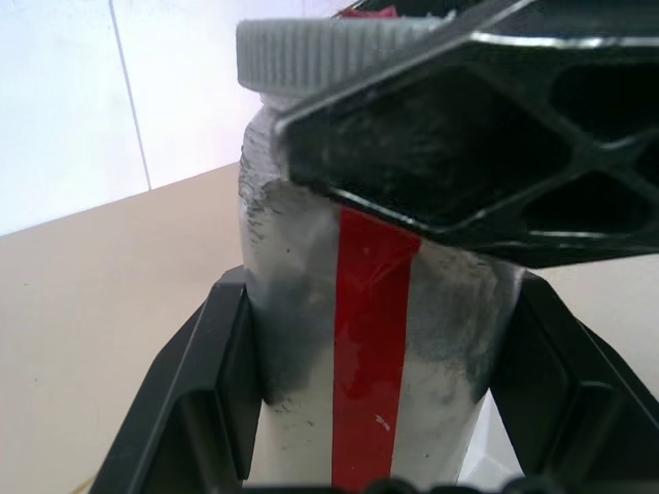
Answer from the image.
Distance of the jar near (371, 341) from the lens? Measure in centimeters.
6 cm.
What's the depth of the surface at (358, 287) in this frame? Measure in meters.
0.06 m.
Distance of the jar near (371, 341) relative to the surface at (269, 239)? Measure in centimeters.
About 2 cm, straight-line.
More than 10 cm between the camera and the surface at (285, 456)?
nope
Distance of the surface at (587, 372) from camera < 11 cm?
yep
